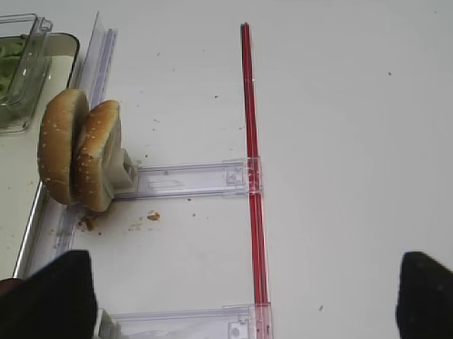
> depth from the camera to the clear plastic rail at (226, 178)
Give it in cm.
40.8 centimeters
